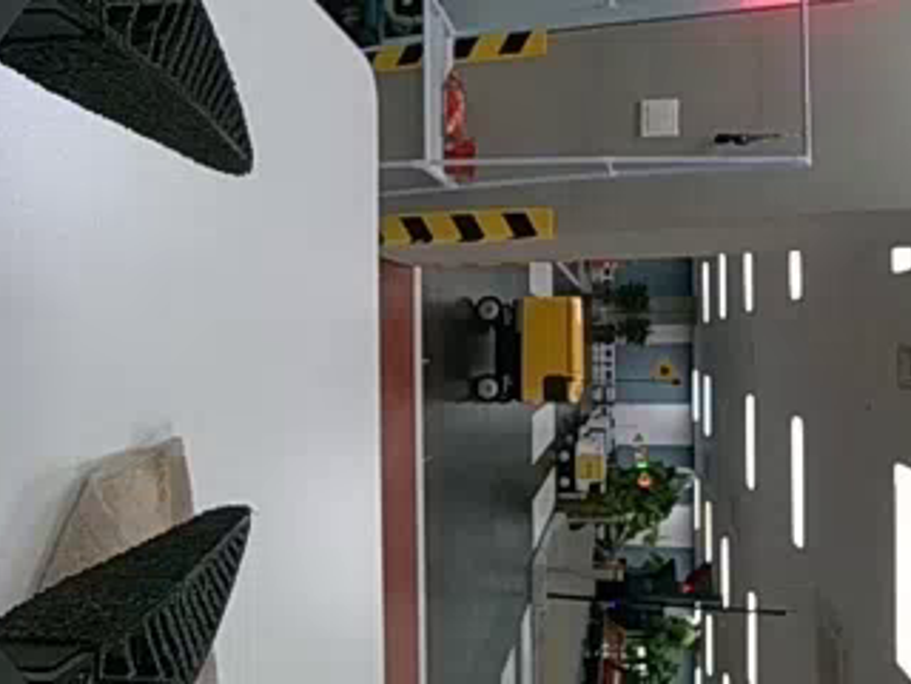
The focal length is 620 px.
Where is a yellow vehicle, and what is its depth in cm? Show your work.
Pixel: (536, 323)
Endpoints: (529, 297), (529, 403)
Span in the image = 403 - 297 = 106 px
Actual span: about 71.5 cm
Distance = focal length * actual span / span in the image = 620 * 71.5 / 106 = 418.2 cm
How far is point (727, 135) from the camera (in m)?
1.947
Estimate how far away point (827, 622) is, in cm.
523.6
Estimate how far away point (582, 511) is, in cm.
874.6
